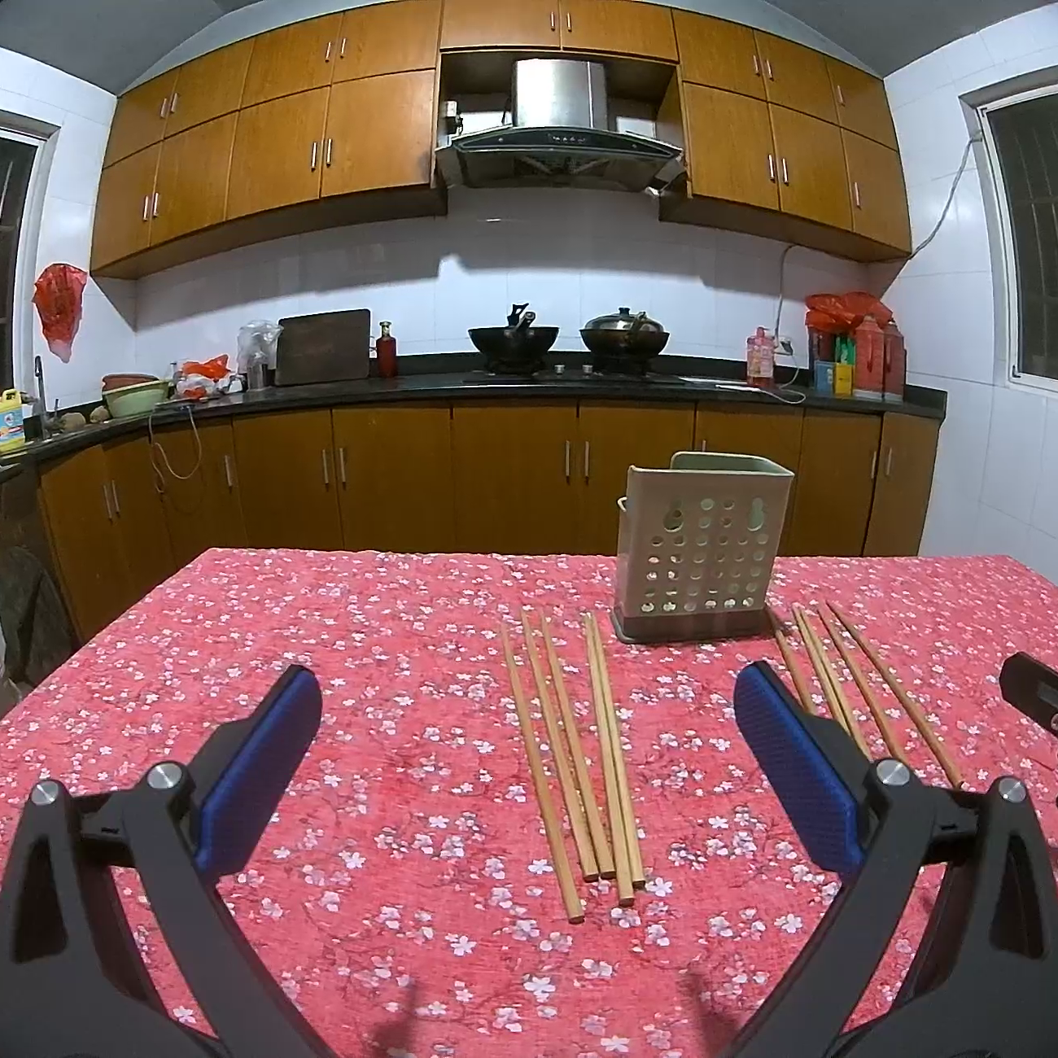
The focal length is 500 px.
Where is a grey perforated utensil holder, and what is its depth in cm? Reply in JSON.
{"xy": [701, 523], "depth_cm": 36.3}
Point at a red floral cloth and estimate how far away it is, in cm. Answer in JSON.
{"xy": [398, 894], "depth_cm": 17.9}
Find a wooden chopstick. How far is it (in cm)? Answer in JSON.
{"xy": [552, 820], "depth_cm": 22.7}
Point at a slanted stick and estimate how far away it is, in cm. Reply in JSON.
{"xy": [529, 637], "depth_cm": 39.5}
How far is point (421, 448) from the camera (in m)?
1.495
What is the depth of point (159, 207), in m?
1.300
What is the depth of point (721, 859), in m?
0.195
